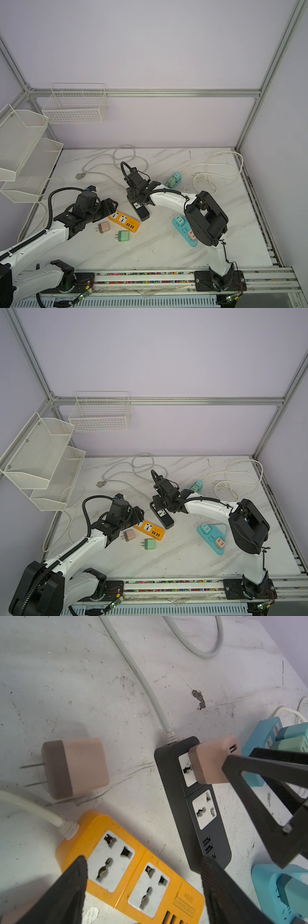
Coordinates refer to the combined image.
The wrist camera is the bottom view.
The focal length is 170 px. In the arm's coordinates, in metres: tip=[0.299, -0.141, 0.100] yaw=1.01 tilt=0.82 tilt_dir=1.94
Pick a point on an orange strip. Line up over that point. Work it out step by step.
Orange strip: pixel (118, 869)
Going straight down, the gripper lands at: (109, 844)
Offset right in the picture ≈ 0.009 m
Offset up in the picture ≈ -0.019 m
Picture right, in the arm's axes = (cos(yaw), sin(yaw)) = (cos(1.01), sin(1.01)) = (0.532, 0.847)
Picture up, in the arm's axes = (-sin(yaw), cos(yaw)) = (-0.847, 0.532)
Move = offset right × picture right + offset up × picture up = 0.009 × (0.532, 0.847) + (-0.019) × (-0.847, 0.532) = (0.021, -0.002) m
New position = tip + move = (0.299, -0.141) + (0.021, -0.002) = (0.320, -0.143) m
Distance to move = √(0.021² + (-0.002)²) = 0.021 m
Lined up already (within 0.02 m)? 0.021 ≥ 0.02, so no
